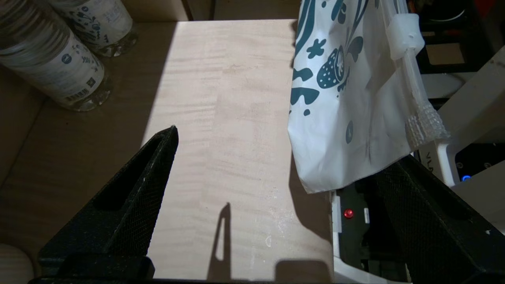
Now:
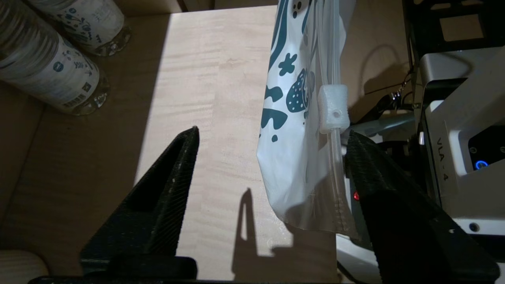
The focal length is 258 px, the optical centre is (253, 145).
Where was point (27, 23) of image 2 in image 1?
[42, 15]
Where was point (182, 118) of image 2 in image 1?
[184, 117]
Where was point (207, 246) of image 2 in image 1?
[204, 243]
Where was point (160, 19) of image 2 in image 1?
[166, 26]
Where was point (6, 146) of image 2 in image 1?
[1, 136]
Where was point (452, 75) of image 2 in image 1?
[438, 95]
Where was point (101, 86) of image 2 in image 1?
[104, 84]
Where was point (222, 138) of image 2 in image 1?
[223, 138]
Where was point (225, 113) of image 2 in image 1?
[226, 114]
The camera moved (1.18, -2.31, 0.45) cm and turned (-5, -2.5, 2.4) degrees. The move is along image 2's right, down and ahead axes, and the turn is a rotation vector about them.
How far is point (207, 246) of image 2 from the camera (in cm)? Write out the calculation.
In image 1: (204, 243)
Lens distortion: small
Corrected for the turn = (204, 243) rotated by (5, 2.5, -2.4) degrees = (220, 219)
Parallax in y = 219 - 246 = -27 px
Pixels from centre = 219 - 145 = 74 px
Depth = (focal length * move down - pixels from centre * move ahead) / parallax = (258 * (-2.31) - 74 * 0.45) / (-27) = (-595.98 - 33.3) / (-27) = -629.28 / (-27) = 23.3 cm
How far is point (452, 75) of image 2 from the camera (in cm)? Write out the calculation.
In image 1: (438, 95)
Lens distortion: small
Corrected for the turn = (438, 95) rotated by (5, 2.5, -2.4) degrees = (457, 61)
Parallax in y = 61 - 75 = -14 px
Pixels from centre = 61 - 145 = -84 px
Depth = (focal length * move down - pixels from centre * move ahead) / parallax = (258 * (-2.31) - (-84) * 0.45) / (-14) = (-595.98 - (-37.8)) / (-14) = -558.18 / (-14) = 39.9 cm
